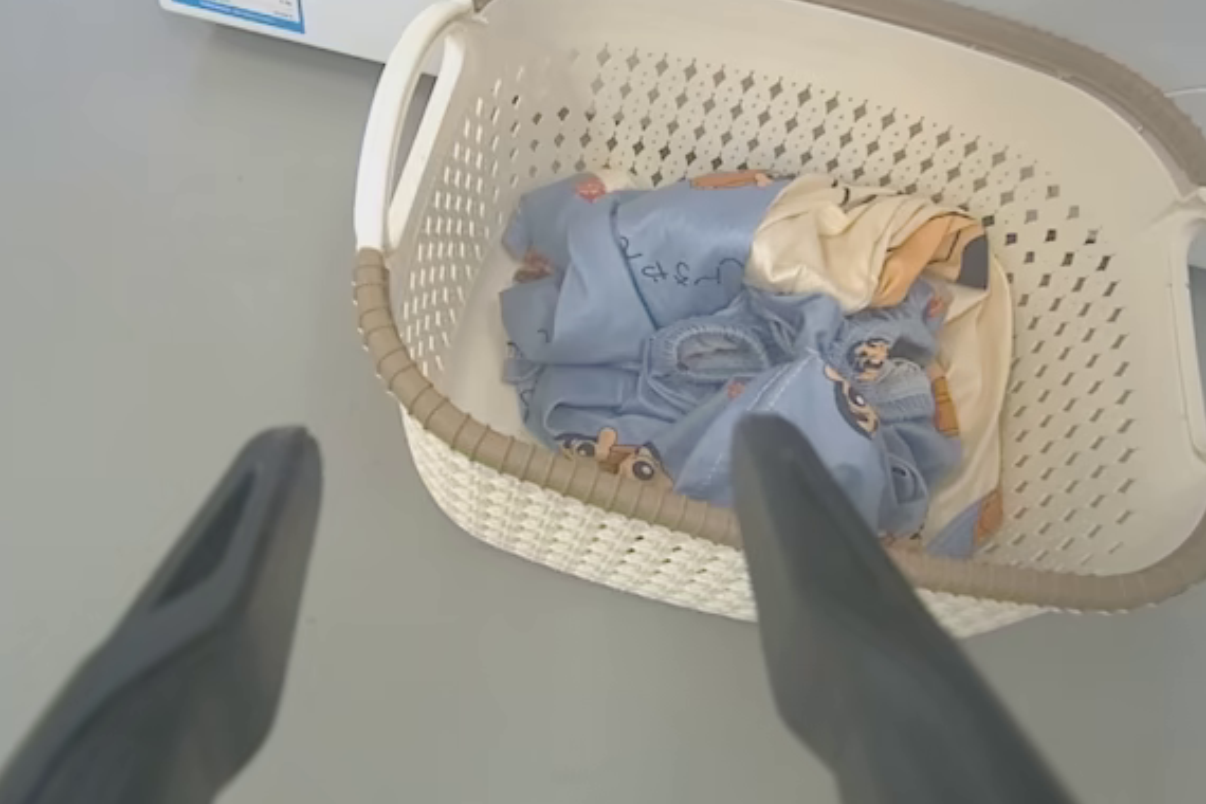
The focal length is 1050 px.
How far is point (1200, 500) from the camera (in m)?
0.31
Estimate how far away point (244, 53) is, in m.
0.52
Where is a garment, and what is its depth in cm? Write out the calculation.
Position in the image: (663, 348)
Edge pixels: (515, 285), (1001, 391)
Size in the image = √((1001 - 515)² + (391 - 285)²) = 497 px
Real size ≈ 20.3 cm
Depth = focal length × real size / size in the image = 1050 × 20.3 / 497 = 42.9 cm
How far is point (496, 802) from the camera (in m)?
0.36
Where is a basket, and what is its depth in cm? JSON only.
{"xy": [652, 56], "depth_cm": 42.4}
